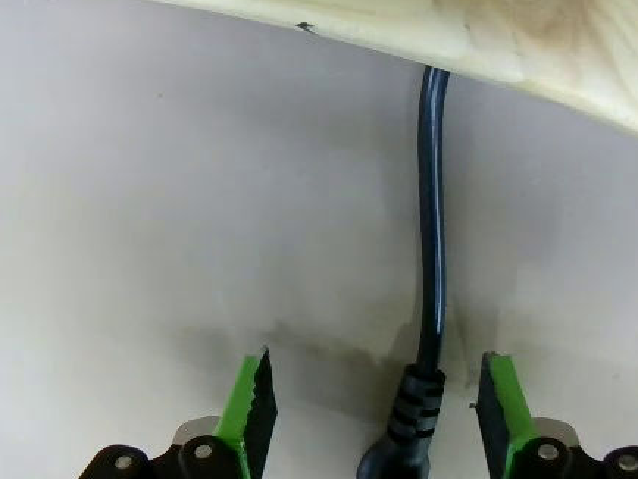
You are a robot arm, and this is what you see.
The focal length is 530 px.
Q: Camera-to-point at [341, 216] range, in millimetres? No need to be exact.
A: 151 millimetres.
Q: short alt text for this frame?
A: Open gripper around a black cable
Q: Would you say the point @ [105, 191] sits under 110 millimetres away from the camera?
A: No.
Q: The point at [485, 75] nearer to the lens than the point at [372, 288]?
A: Yes.
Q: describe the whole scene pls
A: A black cable runs down over a plain pale grey surface and ends in a thicker, ribbed black part at the bottom. A pale, wood-like piece crosses the top of the view. Two green and black gripper jaws reach in from the bottom, one on each side of the cable.
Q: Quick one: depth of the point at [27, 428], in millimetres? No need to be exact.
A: 199 millimetres.
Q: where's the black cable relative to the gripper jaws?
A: The lower end of the cable is between the two gripper jaws.
